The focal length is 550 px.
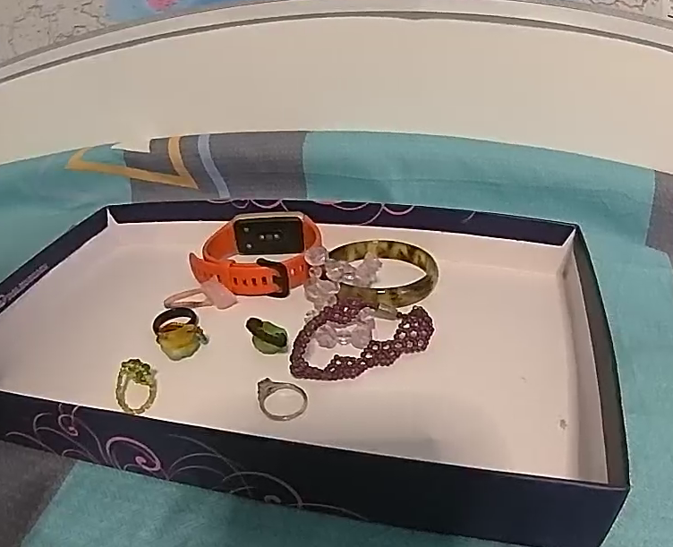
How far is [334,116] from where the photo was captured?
1.362 ft

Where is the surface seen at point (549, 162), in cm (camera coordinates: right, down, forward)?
(14.7, -8.5, 36.4)

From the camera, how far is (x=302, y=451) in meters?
0.15

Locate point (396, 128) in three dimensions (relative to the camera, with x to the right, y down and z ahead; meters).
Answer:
(0.043, -0.111, 0.405)

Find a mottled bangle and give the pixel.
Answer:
(394,272)

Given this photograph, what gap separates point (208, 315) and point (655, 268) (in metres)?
0.25

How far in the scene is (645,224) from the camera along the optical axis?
13.67 inches

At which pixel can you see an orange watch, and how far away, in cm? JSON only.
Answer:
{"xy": [251, 265], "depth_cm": 27.4}

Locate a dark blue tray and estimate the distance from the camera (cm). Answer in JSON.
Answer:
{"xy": [251, 474], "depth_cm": 15.8}

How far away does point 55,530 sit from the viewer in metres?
0.16

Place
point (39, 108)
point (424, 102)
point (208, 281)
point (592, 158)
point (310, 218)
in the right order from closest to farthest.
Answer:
point (208, 281) → point (310, 218) → point (592, 158) → point (424, 102) → point (39, 108)

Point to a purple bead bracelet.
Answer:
[372, 354]

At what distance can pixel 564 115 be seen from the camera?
1.180 feet

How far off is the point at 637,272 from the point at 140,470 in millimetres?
277

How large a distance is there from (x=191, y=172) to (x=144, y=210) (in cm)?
10.8

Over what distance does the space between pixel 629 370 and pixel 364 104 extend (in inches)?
10.77

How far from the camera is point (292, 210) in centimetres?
31.7

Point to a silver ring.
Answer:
(283,398)

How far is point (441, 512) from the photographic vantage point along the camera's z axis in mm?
144

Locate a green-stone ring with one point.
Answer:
(134, 383)

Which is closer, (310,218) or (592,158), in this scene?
(310,218)

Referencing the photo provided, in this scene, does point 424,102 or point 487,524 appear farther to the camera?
point 424,102

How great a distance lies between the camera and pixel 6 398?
0.590 ft
